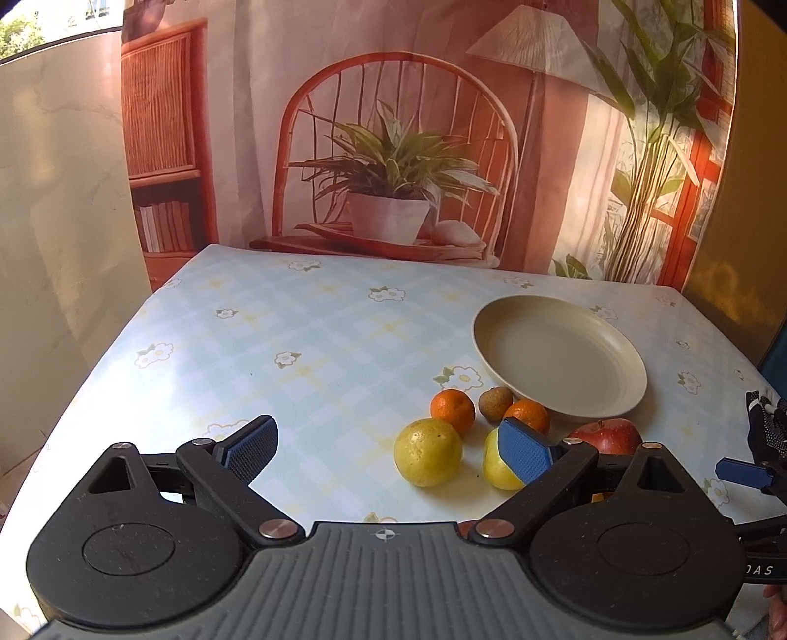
Query: What gripper opening do I need for the yellow-green fruit @ (427, 450) in mm?
Result: 44 millimetres
Query: Need to know the nearer one: the small brown fruit @ (493, 403) or the plate @ (553, 352).
Result: the small brown fruit
Query: What's the distance from my viewpoint to the yellow-green fruit @ (427, 450) in mm?
Result: 220 millimetres
Query: How far is the plate @ (553, 352) away from the yellow-green fruit @ (427, 450) in mm?
Result: 220 millimetres
